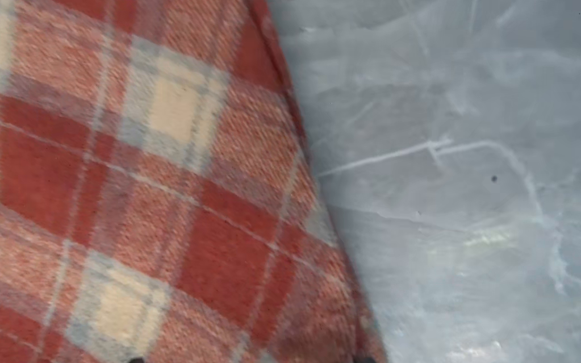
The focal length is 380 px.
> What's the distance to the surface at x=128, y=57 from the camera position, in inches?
Around 5.7 inches.
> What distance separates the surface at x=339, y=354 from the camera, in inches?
It's roughly 6.1 inches from the lens.
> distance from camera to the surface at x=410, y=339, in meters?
I'd say 0.171 meters.
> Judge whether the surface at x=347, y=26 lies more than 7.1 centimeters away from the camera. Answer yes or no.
yes
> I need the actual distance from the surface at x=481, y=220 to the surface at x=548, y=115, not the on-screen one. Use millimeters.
About 44 millimeters apart.
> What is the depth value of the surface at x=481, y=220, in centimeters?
Close to 16.3 centimeters.
